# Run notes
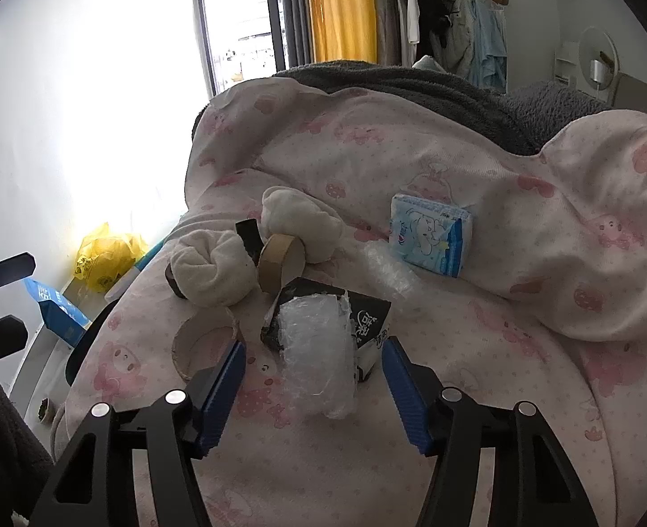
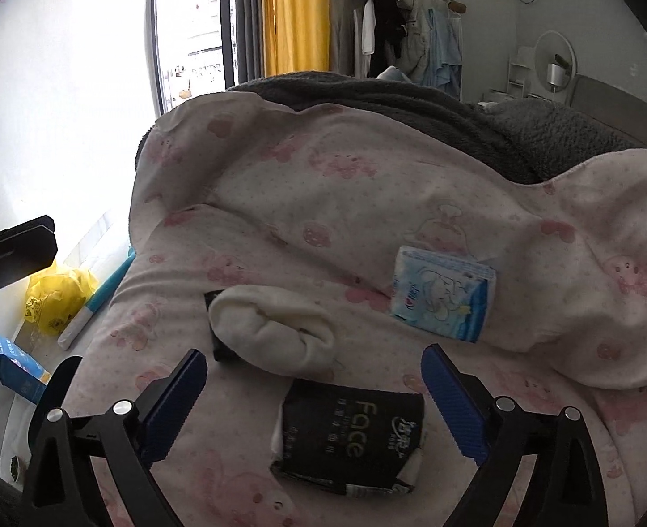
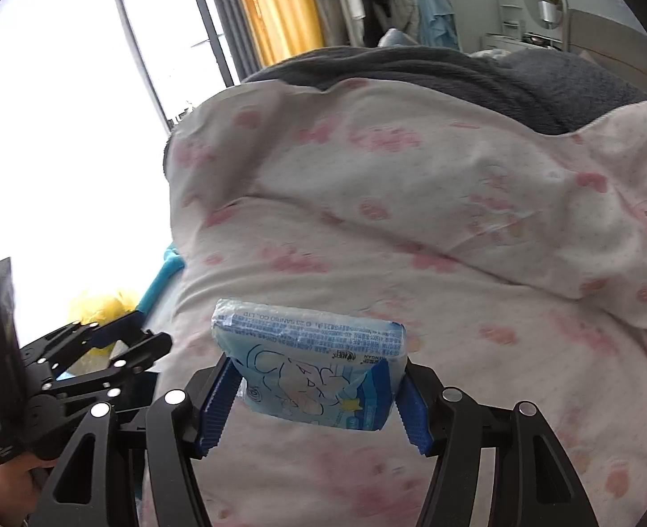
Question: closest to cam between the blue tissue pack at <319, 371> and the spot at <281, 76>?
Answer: blue tissue pack at <319, 371>

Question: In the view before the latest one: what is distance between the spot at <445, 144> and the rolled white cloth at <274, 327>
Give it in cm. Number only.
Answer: 24.8

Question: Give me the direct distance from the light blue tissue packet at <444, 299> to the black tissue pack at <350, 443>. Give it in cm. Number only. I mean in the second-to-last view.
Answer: 11.3

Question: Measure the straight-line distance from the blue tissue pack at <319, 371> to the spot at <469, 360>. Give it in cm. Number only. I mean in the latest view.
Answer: 11.9

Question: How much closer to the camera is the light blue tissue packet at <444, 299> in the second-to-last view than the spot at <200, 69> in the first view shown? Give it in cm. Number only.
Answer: 149.6

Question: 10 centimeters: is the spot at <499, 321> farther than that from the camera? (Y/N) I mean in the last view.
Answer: Y

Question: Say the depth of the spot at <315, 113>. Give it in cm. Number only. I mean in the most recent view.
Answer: 28.6

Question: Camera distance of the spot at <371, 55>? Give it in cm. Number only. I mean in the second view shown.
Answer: 127.8

